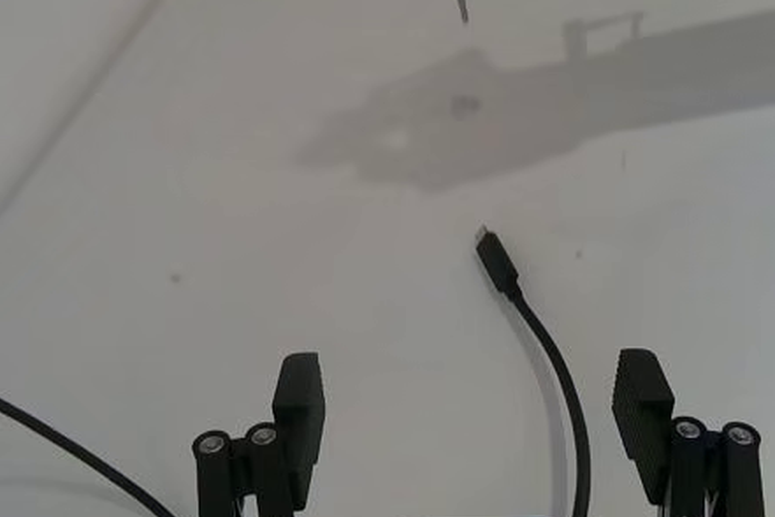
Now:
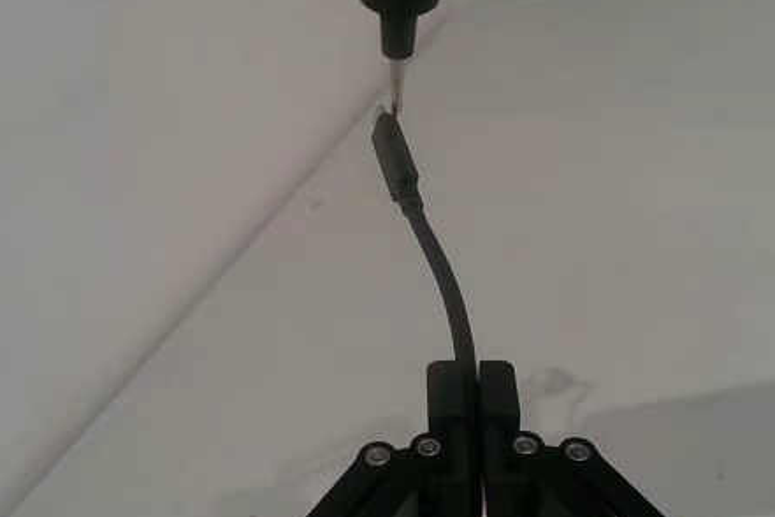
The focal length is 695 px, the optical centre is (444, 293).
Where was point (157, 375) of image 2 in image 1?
[46, 164]
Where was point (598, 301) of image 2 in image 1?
[494, 35]
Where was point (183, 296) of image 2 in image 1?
[62, 85]
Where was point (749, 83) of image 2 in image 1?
out of view
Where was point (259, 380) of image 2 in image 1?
[156, 152]
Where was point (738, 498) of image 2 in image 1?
[632, 182]
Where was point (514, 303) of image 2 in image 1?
[410, 46]
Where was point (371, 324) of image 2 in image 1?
[267, 86]
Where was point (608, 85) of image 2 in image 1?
out of view
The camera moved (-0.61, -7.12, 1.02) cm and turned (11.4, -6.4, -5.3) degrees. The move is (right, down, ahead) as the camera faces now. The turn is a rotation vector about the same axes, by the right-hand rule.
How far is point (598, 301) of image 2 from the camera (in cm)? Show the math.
Same point in image 1: (494, 35)
Lens distortion: small
With the camera's turn undone = (494, 35) rotated by (-11.4, 6.4, 5.3) degrees = (585, 189)
Parallax in y = 189 - 301 = -112 px
Pixels from centre = 189 - 293 = -104 px
Depth = (focal length · move down - pixels from centre · move ahead) / parallax = (695 · (-7.12) - (-104) · 1.02) / (-112) = (-4948.4 - (-106.08)) / (-112) = -4842.32 / (-112) = 43.2 cm
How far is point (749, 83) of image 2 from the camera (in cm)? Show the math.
Same point in image 1: out of view, so can't triangulate
Depth by eye ≈ 58.7 cm
